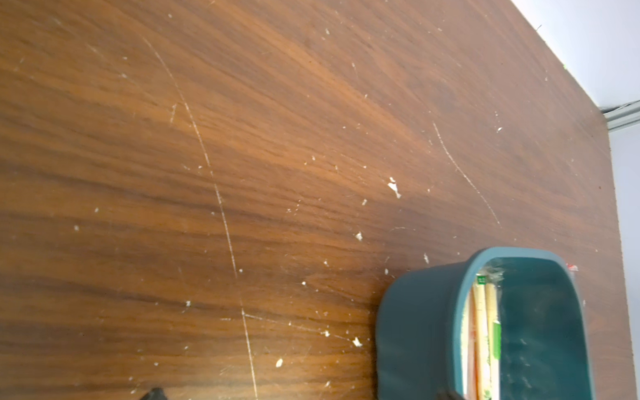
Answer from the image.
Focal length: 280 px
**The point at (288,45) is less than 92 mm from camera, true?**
No.

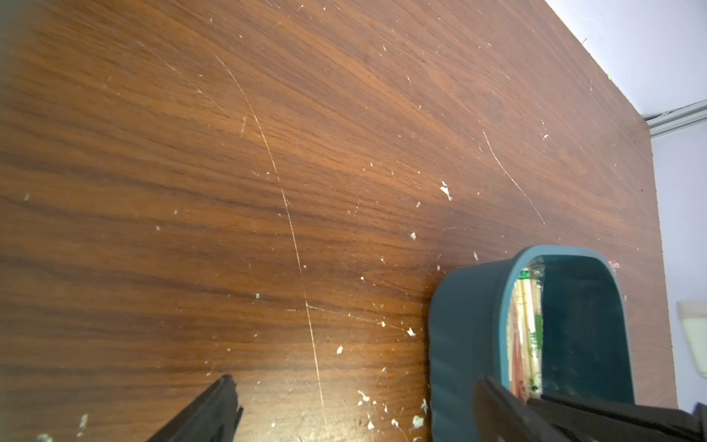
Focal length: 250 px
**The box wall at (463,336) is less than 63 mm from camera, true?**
No.

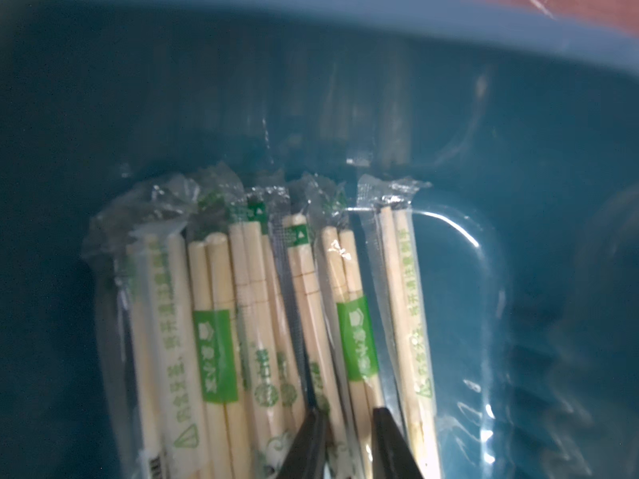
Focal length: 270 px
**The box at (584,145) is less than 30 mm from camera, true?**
No.

